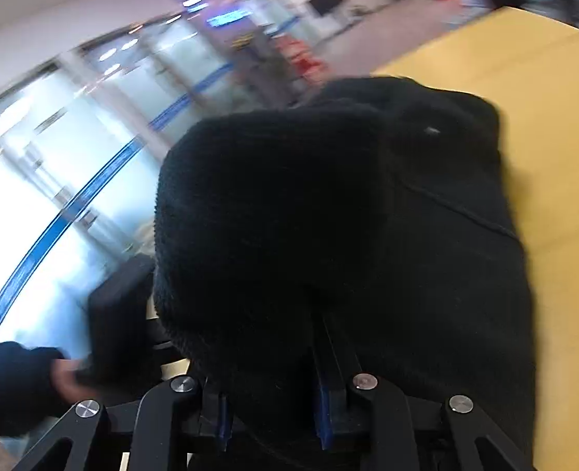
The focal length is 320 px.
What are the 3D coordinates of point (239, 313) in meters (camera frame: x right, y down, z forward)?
(-0.013, 0.020, 0.079)

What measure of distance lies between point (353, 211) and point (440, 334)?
8.8 centimetres

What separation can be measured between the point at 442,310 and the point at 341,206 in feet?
0.299

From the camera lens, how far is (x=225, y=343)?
0.262 feet

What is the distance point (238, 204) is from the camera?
7.4 cm

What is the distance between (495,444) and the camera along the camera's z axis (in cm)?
4.8

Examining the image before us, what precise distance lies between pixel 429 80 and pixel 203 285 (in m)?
0.544

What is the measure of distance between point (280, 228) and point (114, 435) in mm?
67

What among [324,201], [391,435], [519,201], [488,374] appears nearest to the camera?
[391,435]

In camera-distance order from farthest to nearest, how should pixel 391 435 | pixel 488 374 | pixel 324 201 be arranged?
pixel 488 374
pixel 324 201
pixel 391 435

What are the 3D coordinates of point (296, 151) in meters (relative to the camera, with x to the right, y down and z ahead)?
(0.002, -0.019, 0.073)

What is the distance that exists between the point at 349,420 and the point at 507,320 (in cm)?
11.4

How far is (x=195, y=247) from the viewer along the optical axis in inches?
2.97

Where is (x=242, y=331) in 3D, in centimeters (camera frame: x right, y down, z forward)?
(-1.2, 2.5, 8.0)

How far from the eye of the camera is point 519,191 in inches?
8.30

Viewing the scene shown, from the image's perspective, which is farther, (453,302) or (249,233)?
(453,302)

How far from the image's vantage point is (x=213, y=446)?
0.062 m

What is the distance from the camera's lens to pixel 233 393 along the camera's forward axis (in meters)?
0.080

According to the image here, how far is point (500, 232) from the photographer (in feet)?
0.532

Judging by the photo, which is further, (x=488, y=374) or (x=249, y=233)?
(x=488, y=374)

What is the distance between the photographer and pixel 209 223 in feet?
0.244

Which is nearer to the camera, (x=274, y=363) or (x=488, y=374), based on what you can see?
(x=274, y=363)
